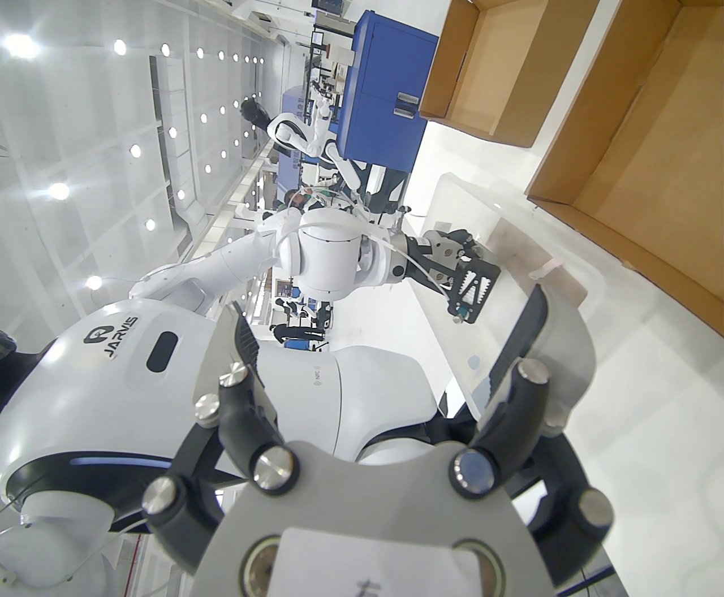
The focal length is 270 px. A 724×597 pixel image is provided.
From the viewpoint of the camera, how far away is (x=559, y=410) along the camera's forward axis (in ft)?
0.247

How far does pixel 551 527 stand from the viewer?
0.059 m

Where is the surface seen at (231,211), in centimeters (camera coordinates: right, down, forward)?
(-310.5, -160.6, 566.7)

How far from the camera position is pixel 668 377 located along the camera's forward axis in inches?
8.48

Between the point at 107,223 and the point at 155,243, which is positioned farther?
the point at 155,243

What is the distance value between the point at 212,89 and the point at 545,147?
680.2 centimetres

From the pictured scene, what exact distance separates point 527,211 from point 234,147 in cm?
732.4

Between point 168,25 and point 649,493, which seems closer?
point 649,493

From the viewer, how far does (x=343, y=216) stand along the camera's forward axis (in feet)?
1.059

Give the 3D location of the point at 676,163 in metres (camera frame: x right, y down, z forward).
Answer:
(0.254, -0.103, 0.215)

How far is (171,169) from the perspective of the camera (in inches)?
175.42

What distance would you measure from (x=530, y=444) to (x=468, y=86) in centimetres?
64.8

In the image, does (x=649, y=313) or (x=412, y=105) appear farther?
(x=412, y=105)

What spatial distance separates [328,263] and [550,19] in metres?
0.368

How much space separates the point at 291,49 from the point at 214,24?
1.627 m

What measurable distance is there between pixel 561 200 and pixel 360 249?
232 mm

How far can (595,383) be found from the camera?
272 millimetres

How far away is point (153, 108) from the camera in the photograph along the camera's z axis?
147.40 inches

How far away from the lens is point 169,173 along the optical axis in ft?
14.657

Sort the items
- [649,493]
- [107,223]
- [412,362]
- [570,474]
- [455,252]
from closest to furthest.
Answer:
1. [570,474]
2. [649,493]
3. [455,252]
4. [412,362]
5. [107,223]

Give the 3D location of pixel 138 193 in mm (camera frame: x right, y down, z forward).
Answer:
(-3611, -1404, 3813)

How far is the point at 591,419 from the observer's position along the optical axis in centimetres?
27.0

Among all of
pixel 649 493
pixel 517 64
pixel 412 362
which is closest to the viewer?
pixel 649 493
